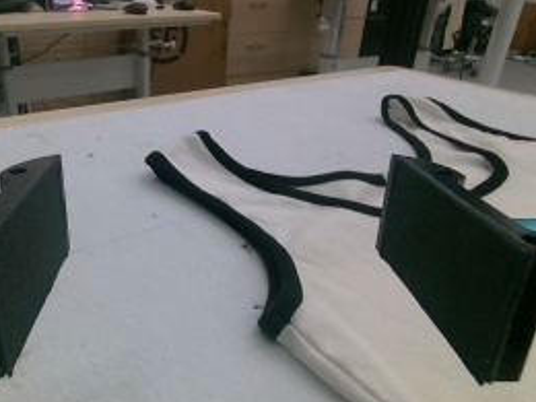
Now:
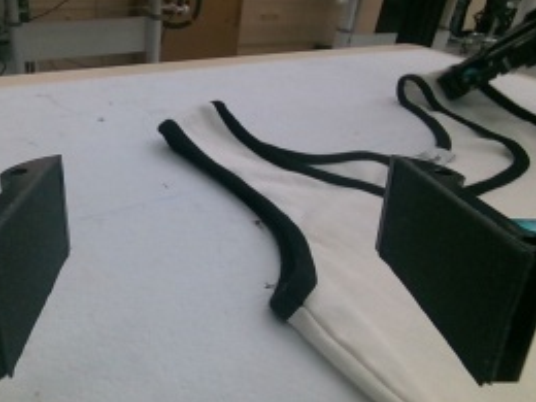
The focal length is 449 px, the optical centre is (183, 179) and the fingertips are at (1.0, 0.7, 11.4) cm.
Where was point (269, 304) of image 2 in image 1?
[258, 324]
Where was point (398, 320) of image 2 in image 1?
[385, 333]
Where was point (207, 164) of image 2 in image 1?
[194, 192]
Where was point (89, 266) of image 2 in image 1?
[81, 298]
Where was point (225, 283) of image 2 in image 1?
[214, 306]
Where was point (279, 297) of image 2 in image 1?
[267, 317]
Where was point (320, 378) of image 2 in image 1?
[310, 393]
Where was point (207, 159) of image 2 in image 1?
[194, 188]
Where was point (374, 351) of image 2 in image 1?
[361, 364]
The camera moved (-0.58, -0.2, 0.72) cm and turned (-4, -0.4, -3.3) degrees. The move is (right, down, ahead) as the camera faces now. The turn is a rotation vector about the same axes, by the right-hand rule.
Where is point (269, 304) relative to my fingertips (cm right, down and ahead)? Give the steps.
Same point in image 1: (258, 324)
Lens distortion: small
With the camera's turn undone = (258, 324) rotated by (4, 0.4, 3.3) degrees = (252, 294)
Parallax in x = 252 - 269 = -17 px
Pixels from centre = 252 - 183 = 69 px
Depth = (focal length · move right - pixels from centre · move ahead) / parallax = (449 · (-0.58) - 69 · 0.72) / (-17) = (-260.42 - 49.68) / (-17) = -310.1 / (-17) = 18.2 cm
Right of the camera = (x - centre x) · depth / focal length = (269 - 183) · 18.2 / 449 = 3.5 cm
Down from the camera = (y - centre y) · depth / focal length = (304 - 179) · 18.2 / 449 = 5.1 cm
From the fingertips = (right, down, depth) - fingertips = (3.5, 5.1, 18.2) - (1.0, 0.7, 11.4) = (2.5, 4.4, 6.8) cm
Is that point where the fingertips would close? no
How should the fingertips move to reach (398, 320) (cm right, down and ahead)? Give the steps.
Same point in image 1: (385, 333)
Lens distortion: small
With the camera's turn undone = (385, 333) rotated by (4, 0.4, 3.3) degrees = (376, 310)
Parallax in x = 376 - 398 = -22 px
Pixels from centre = 376 - 183 = 193 px
Depth = (focal length · move right - pixels from centre · move ahead) / parallax = (449 · (-0.58) - 193 · 0.72) / (-22) = (-260.42 - 138.96) / (-22) = -399.38 / (-22) = 18.2 cm
Right of the camera = (x - centre x) · depth / focal length = (398 - 183) · 18.2 / 449 = 8.7 cm
Down from the camera = (y - centre y) · depth / focal length = (320 - 179) · 18.2 / 449 = 5.7 cm
From the fingertips = (right, down, depth) - fingertips = (8.7, 5.7, 18.2) - (1.0, 0.7, 11.4) = (7.7, 5.0, 6.8) cm
Is that point where the fingertips would close? no
